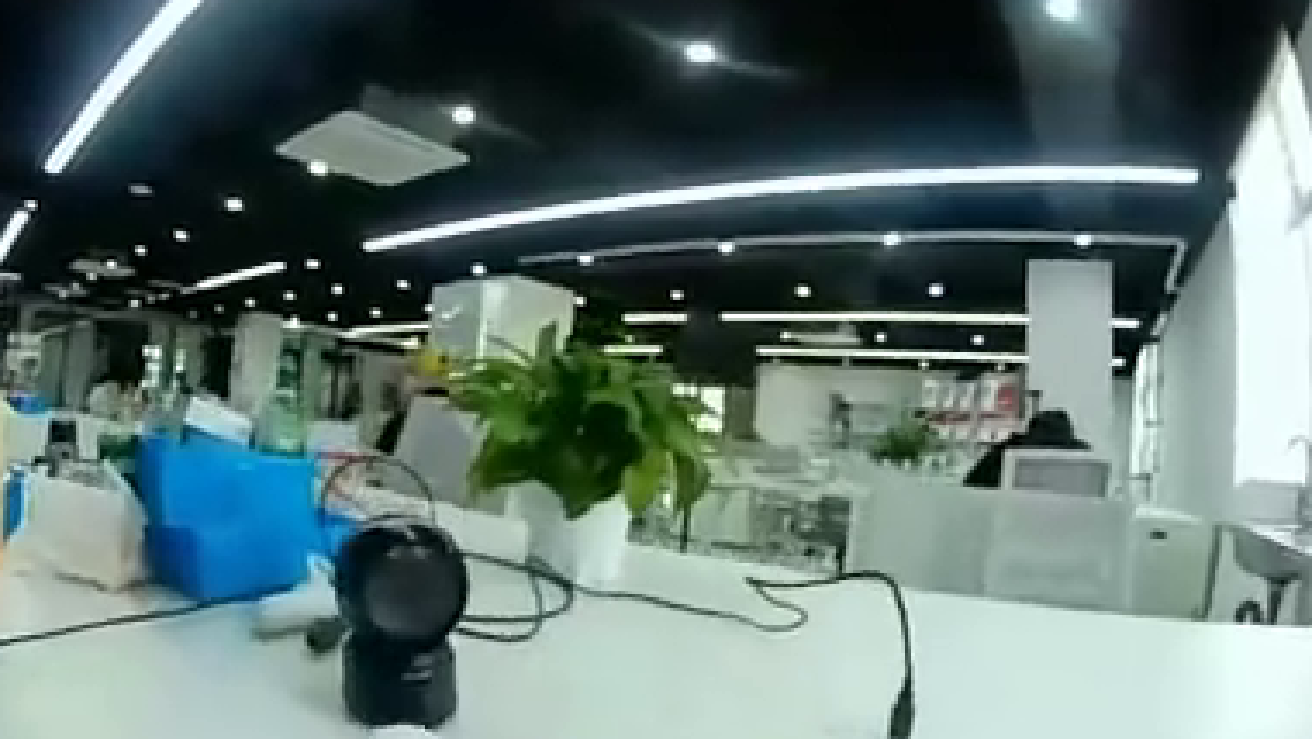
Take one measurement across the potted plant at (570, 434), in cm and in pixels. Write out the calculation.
Real size ≈ 27.1 cm
Opposite edges: (495, 355), (643, 510)
Size in the image = √((643 - 495)² + (510 - 355)²) = 214 px
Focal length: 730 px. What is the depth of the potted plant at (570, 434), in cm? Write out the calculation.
Distance = focal length × real size / size in the image = 730 × 27.1 / 214 = 92.4 cm
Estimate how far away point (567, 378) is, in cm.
89.8
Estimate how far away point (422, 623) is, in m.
0.435
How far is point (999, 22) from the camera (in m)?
2.527
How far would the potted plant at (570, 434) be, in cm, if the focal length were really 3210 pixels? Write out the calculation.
Distance = focal length × real size / size in the image = 3210 × 27.1 / 214 = 406.5 cm
